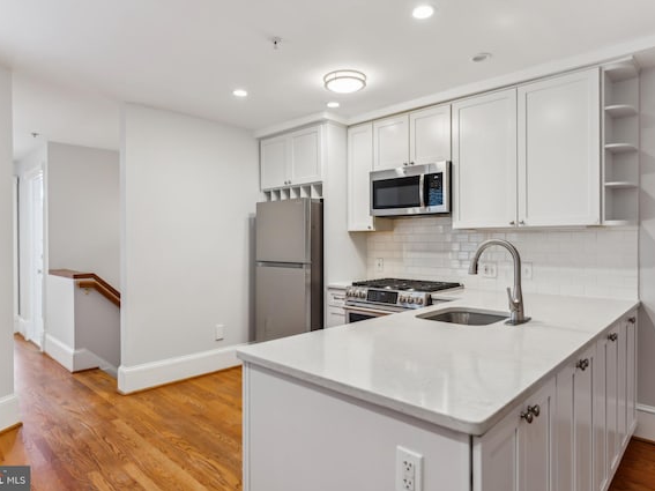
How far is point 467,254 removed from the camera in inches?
141

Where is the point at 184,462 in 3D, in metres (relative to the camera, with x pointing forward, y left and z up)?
(2.42, 0.83, -1.25)

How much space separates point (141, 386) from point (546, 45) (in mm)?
3919

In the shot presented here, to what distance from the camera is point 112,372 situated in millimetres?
4165

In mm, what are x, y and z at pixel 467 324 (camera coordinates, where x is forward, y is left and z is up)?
(2466, -811, -456)

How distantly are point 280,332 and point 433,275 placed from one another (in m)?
1.53

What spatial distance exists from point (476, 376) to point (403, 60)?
87.5 inches

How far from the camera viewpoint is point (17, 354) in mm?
4830

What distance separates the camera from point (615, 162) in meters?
2.83

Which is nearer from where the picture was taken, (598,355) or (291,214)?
(598,355)

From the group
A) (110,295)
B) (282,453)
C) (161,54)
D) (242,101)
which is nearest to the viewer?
(282,453)

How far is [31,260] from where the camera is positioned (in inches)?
219

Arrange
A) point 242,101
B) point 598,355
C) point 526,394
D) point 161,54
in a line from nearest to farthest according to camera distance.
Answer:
1. point 526,394
2. point 598,355
3. point 161,54
4. point 242,101

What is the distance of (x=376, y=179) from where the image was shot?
12.5 ft

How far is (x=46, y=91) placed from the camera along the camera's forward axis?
10.9 feet

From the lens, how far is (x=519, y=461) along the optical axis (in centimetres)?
113

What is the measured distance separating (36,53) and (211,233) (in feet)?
6.57

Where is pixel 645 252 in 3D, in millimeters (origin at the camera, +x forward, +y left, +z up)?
(2757, -2046, -44)

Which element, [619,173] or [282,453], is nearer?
[282,453]

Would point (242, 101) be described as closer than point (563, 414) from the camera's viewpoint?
No

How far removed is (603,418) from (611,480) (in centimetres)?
48

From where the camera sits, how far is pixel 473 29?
2373 millimetres

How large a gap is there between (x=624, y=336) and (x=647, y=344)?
20.8 inches
